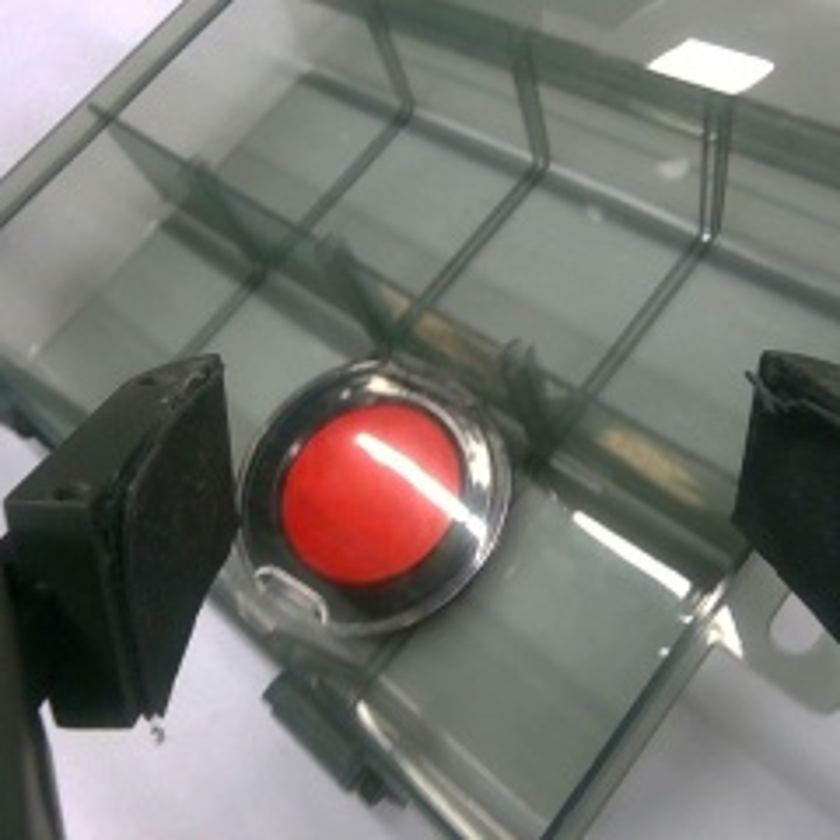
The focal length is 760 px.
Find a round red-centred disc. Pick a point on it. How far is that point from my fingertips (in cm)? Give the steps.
Where the fingertips would meet: pixel (492, 464), depth ≈ 11.2 cm
Round red-centred disc: pixel (369, 498), depth ≈ 16.2 cm
Forward = object depth - fingertip depth = 16.2 - 11.2 = 5.0 cm
Right of the fingertips ≈ -2.2 cm
Down from the fingertips ≈ 1.0 cm
Distance = √(forward² + right² + down²) = √(5.0² + (-2.2)² + 1.0²) = 5.6 cm
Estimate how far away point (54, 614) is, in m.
0.067
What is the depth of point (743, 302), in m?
0.167
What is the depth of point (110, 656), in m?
0.068
